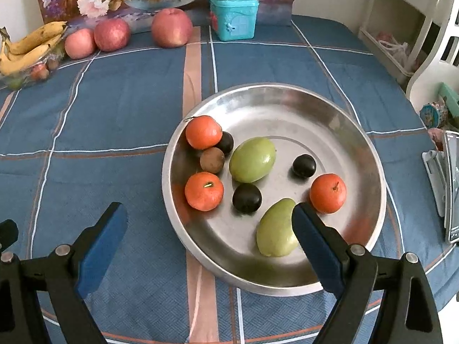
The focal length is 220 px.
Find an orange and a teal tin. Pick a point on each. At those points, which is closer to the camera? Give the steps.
Orange: at (204, 188), depth ≈ 19.1 cm
Teal tin: at (233, 16), depth ≈ 34.2 cm
Compare the depths: 19.1 < 34.2
Closer: orange
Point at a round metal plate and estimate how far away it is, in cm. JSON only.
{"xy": [301, 122], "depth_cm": 26.2}
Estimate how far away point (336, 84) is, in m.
0.31
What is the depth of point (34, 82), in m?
0.36
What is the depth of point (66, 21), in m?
0.38
